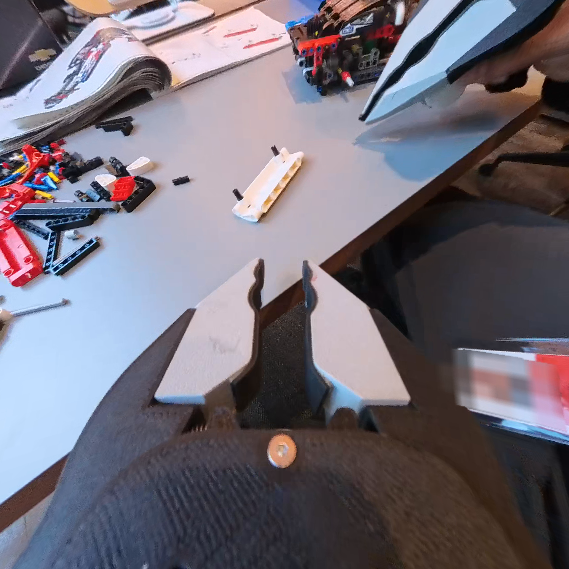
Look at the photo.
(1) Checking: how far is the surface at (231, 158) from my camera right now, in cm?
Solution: I'd estimate 25.0 cm.
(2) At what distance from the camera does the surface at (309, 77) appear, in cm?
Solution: 27.9 cm from the camera.
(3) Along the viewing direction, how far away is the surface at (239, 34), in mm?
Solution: It's 420 mm away.
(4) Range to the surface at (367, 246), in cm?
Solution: About 20.0 cm.
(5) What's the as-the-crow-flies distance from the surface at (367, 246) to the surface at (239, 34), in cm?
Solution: I'd say 48.7 cm.
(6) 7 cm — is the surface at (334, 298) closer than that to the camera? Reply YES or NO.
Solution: NO
